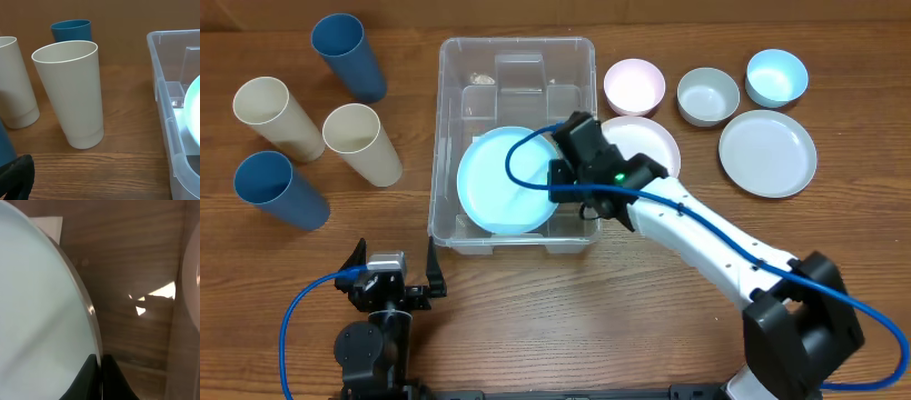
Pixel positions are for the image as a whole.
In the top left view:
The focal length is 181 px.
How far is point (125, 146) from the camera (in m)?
0.32
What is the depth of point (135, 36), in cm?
55.9
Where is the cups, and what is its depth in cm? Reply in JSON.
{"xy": [71, 95], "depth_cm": 24.2}
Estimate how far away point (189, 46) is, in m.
0.42
